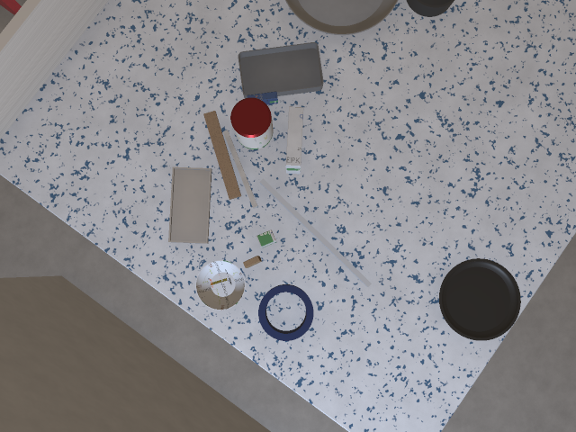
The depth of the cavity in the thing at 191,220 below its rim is 8mm.
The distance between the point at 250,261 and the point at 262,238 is 47mm.
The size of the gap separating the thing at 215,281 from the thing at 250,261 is 11mm.
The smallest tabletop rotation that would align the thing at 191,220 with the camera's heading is 4°.
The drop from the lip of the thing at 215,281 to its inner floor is 42mm.
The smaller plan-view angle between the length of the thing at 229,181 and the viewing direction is 16°.
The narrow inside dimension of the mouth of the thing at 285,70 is 87mm.
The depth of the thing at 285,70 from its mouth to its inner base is 25mm.
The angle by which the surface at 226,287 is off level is 0°.
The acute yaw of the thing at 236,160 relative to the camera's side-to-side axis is 68°.
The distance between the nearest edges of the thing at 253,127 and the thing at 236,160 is 11mm.
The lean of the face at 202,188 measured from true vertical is 90°.
